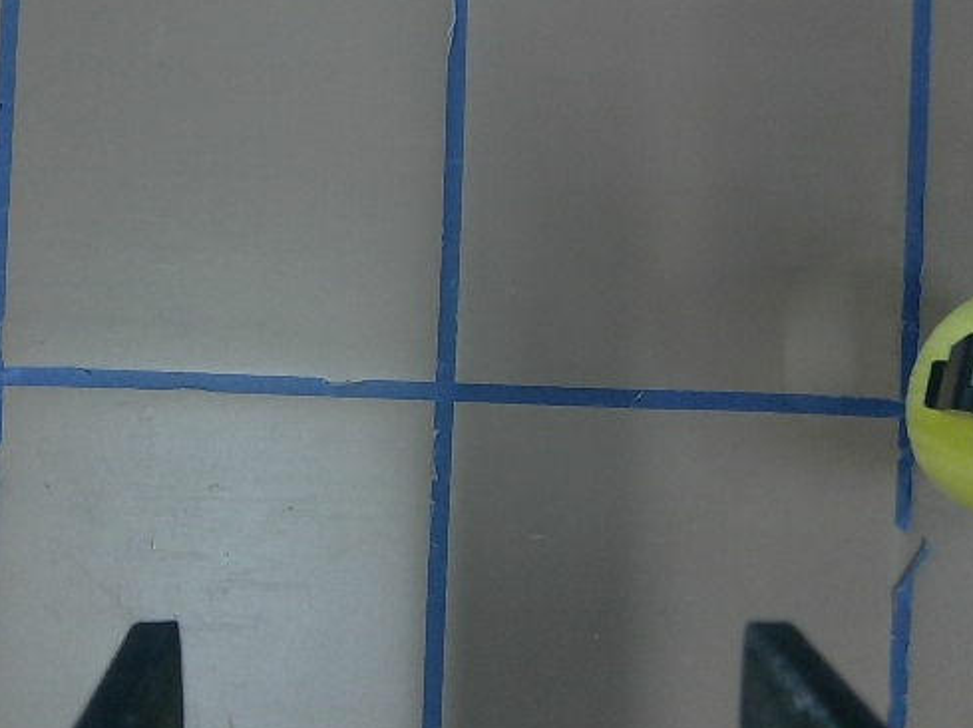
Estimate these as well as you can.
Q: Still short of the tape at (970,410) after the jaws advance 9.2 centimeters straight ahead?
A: yes
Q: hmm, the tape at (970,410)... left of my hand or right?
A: right
